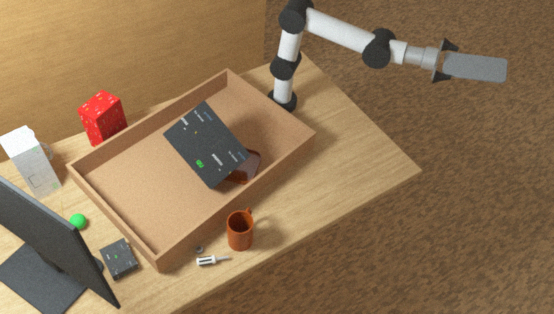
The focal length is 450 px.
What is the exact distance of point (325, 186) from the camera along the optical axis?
1.350 metres

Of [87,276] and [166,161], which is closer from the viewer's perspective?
[87,276]

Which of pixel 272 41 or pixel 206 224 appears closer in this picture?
pixel 206 224

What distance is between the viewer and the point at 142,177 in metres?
1.324

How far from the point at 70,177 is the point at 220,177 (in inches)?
17.36

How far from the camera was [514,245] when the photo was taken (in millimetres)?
2047

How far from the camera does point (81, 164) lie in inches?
50.34

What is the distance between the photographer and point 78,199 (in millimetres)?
1267

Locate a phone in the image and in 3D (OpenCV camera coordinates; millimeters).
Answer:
(475, 67), at (516, -231, 1177)

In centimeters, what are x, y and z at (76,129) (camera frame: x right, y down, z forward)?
(-77.7, -10.5, 175.5)

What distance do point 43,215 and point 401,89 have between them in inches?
89.52

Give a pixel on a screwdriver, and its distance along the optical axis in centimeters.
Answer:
(209,260), 115.7 centimeters

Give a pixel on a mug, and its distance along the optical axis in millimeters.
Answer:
[240,226], 1222 millimeters

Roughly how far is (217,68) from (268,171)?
824 millimetres

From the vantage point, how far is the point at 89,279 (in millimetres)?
886

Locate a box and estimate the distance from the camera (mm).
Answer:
[102, 117], 1270 mm

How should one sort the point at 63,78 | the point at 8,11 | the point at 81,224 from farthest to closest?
the point at 63,78 → the point at 8,11 → the point at 81,224

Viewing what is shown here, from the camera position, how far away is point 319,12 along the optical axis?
1.243 metres

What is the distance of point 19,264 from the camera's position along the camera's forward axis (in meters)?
1.129

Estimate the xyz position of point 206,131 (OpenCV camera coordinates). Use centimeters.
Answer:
(-19.7, -7.2, 125.8)

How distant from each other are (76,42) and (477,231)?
6.017 ft
